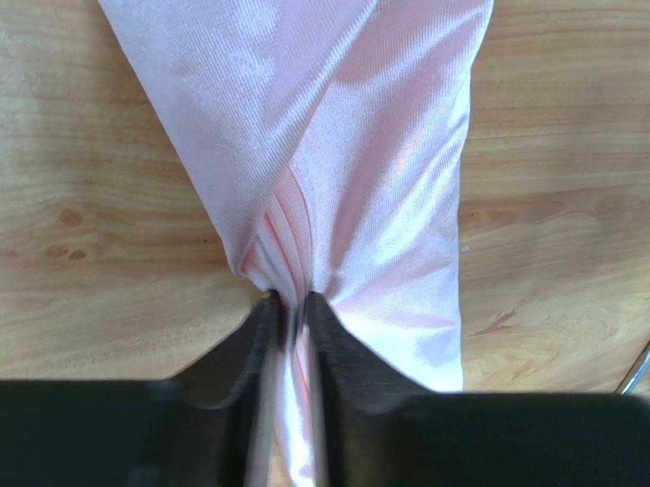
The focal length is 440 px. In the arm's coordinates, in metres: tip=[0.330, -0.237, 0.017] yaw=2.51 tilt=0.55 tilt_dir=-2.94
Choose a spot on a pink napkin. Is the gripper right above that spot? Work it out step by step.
Pink napkin: pixel (308, 90)
Spot straight below the gripper: (284, 291)
Offset right in the picture ≈ 0.006 m
Offset up in the picture ≈ 0.068 m
Picture right, in the arm's axes = (cos(yaw), sin(yaw)) = (cos(2.51), sin(2.51)) = (-0.807, 0.590)
Picture up, in the arm's axes = (-sin(yaw), cos(yaw)) = (-0.590, -0.807)
Move = offset right · picture right + offset up · picture up = 0.006 · (-0.807, 0.590) + 0.068 · (-0.590, -0.807) = (-0.045, -0.051) m
Target = tip + move = (0.330, -0.237) + (-0.045, -0.051) = (0.285, -0.288) m
Length of the move = √((-0.045)² + (-0.051)²) = 0.068 m
Lined up (within 0.02 m)? 0.068 ≥ 0.02, so no
